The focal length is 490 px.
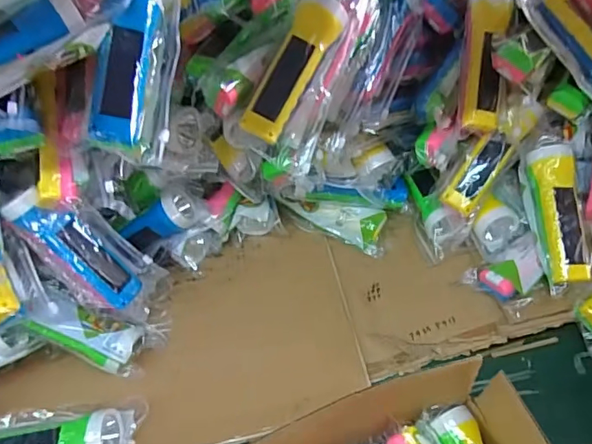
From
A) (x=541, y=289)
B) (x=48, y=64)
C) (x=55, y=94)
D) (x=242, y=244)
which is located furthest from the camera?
(x=242, y=244)

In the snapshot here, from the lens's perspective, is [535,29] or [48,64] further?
[535,29]

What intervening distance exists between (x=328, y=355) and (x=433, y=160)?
0.901 ft

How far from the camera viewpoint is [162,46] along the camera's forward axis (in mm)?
498

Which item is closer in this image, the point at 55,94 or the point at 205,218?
the point at 55,94

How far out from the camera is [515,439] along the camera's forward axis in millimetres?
419

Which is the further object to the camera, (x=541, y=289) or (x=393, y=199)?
(x=393, y=199)

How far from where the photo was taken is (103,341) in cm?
55.3

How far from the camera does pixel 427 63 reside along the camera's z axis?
0.655m

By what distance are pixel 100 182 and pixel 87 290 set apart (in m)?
0.143

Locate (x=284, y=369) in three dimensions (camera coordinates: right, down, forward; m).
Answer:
(-0.014, 0.180, 0.590)

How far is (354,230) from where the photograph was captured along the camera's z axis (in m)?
0.674

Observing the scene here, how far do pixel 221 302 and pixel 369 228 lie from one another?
8.75 inches

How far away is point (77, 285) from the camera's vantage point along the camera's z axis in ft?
1.825

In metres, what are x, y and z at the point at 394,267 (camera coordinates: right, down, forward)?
(0.133, 0.062, 0.650)

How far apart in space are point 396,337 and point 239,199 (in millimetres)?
281

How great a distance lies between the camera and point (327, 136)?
558 mm

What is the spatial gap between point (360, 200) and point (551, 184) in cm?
23.7

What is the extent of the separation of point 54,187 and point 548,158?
545 mm

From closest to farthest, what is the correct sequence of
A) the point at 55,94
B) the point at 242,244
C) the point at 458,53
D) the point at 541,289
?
the point at 55,94 → the point at 541,289 → the point at 458,53 → the point at 242,244

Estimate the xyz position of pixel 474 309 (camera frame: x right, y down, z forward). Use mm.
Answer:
(221, 109, 588)

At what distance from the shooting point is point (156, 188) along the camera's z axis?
0.640 m

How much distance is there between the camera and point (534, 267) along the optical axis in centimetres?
56.8
